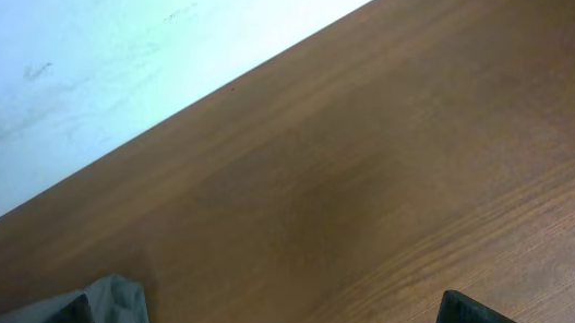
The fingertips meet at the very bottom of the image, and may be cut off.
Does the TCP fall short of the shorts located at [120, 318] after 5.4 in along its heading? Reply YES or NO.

YES

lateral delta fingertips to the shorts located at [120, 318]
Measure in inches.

Roughly 6.6 in left for the shorts located at [120, 318].

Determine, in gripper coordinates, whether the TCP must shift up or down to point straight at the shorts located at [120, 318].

In the gripper's frame, pointing straight at the shorts located at [120, 318] requires the gripper to move down.

